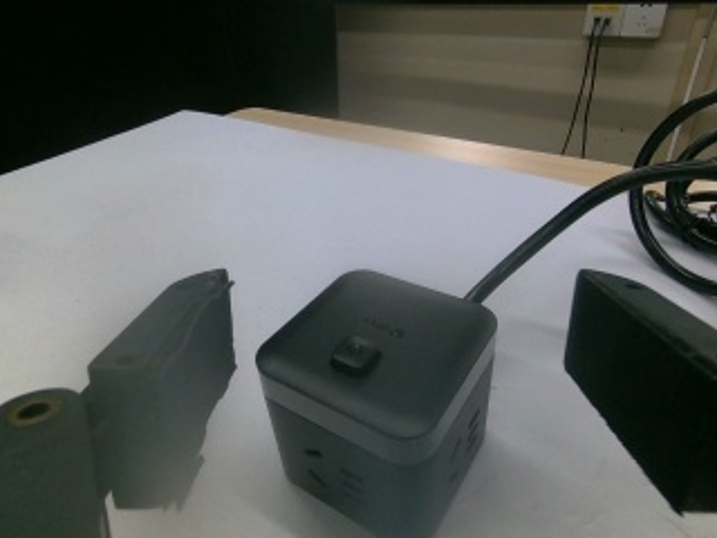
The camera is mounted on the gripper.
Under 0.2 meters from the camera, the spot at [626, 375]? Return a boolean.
true
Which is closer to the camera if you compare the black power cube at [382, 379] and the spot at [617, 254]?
the black power cube at [382, 379]
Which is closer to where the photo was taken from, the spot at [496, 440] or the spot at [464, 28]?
the spot at [496, 440]
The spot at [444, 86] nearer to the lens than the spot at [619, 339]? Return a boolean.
false
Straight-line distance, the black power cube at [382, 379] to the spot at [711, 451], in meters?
0.079 meters
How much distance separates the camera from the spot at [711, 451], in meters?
0.066 meters
